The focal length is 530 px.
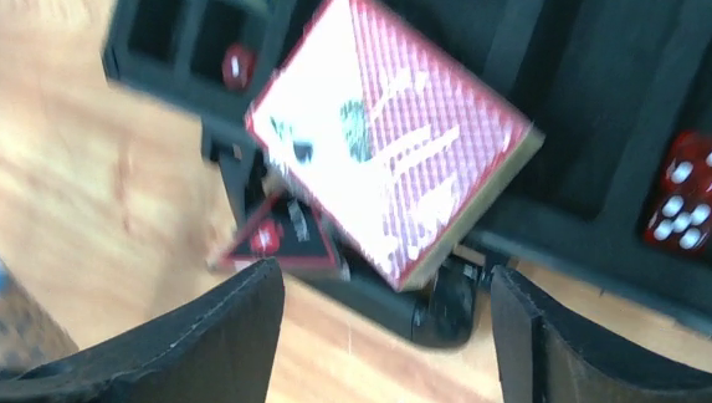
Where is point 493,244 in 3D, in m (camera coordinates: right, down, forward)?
(0.047, 0.014, 0.176)

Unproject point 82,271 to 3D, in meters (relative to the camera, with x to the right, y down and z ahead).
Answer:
(-0.185, 0.048, 0.381)

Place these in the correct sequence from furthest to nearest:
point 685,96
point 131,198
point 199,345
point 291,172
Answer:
point 131,198, point 291,172, point 685,96, point 199,345

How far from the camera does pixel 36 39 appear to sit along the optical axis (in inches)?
16.81

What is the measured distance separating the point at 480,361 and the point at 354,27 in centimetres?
14.8

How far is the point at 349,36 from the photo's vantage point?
0.187 metres

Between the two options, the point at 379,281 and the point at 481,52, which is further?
the point at 379,281

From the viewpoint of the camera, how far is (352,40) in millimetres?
186

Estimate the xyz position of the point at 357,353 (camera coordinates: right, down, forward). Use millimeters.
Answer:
(1, 75, 263)

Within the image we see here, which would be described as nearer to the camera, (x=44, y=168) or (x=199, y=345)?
(x=199, y=345)

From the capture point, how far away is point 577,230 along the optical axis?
0.532 ft

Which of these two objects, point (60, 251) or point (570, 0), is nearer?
point (570, 0)

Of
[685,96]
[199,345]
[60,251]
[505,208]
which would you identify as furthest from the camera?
[60,251]

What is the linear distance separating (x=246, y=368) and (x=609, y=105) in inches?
5.70

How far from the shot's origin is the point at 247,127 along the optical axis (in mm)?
208

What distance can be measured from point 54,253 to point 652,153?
0.395m

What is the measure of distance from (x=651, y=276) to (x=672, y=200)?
0.024m

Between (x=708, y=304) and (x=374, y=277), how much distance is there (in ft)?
0.425

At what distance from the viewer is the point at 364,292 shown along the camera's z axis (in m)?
0.234

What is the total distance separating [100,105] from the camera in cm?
38.1

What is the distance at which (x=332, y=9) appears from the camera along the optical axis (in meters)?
0.192

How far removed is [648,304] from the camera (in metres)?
0.151

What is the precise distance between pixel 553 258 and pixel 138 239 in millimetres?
275
